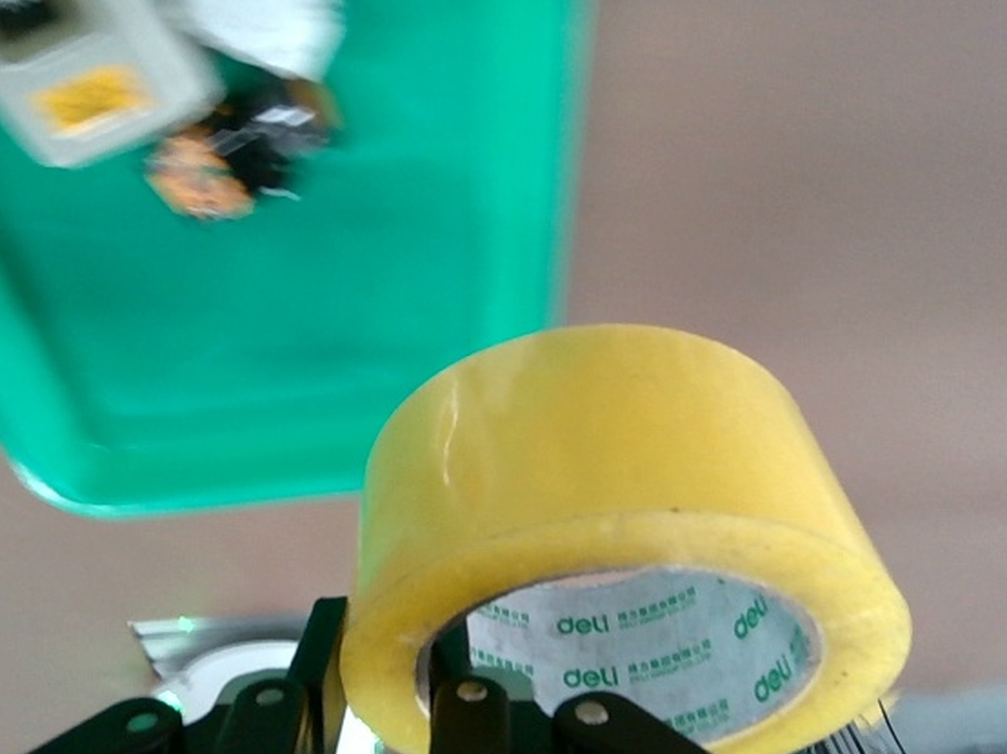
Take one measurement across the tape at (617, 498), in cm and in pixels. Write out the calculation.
Actual span ≈ 8.7 cm
Edge pixels: (360, 537), (874, 552)
Apparent span = sqrt((874 - 360)^2 + (552 - 537)^2) = 514 px
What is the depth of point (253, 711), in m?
0.113
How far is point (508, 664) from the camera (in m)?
0.174
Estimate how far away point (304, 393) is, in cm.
37.1
